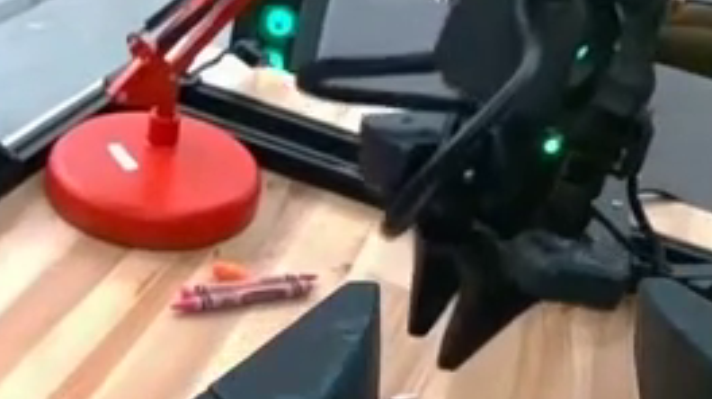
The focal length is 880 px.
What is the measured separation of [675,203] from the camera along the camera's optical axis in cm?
80.1

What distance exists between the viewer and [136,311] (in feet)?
1.773

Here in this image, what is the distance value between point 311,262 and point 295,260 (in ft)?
0.037

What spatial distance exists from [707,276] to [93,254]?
44.9 cm

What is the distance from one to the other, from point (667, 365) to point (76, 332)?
1.537 feet

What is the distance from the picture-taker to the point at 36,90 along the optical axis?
261.2 centimetres

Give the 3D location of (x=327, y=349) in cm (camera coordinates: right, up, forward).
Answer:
(-0.3, -1.4, 8.5)

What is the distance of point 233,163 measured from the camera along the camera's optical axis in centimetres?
65.7

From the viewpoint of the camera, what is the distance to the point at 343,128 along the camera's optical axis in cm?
76.5

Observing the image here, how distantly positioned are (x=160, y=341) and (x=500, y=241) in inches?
8.63

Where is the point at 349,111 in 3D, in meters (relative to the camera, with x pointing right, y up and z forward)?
(-0.004, 0.080, 0.804)

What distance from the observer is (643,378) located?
0.100 metres

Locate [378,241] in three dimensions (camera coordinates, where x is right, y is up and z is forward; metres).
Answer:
(0.019, -0.031, 0.658)

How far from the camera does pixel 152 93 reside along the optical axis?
2.055 feet

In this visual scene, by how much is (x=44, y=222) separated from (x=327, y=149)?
9.35 inches

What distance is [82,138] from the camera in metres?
0.644

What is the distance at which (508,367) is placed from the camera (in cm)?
56.5
